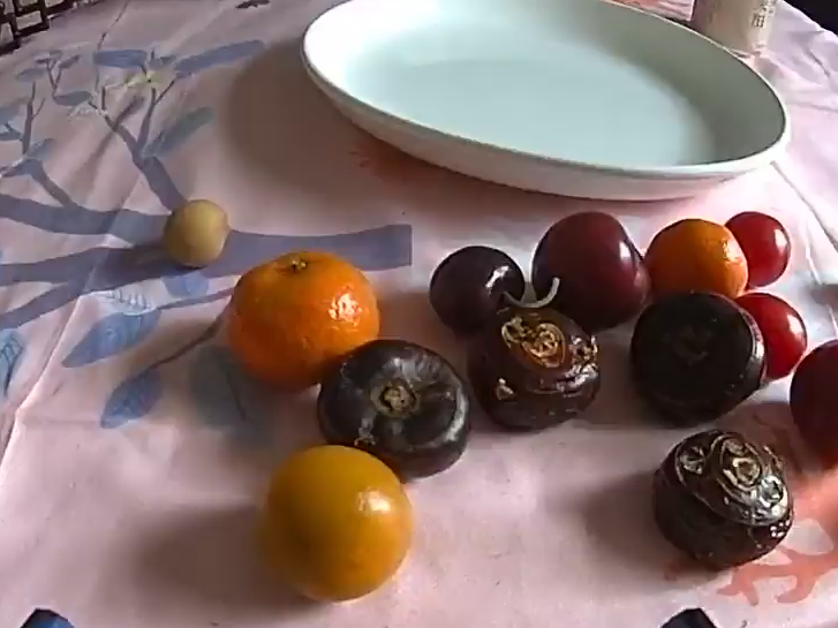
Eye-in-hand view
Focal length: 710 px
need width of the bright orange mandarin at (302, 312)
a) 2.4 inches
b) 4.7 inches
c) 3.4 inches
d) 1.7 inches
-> d
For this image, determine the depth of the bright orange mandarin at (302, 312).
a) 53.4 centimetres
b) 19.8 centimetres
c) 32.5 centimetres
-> b
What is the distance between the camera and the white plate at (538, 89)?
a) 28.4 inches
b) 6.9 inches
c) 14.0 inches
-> c
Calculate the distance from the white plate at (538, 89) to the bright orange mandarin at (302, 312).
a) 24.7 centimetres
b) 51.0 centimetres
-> a
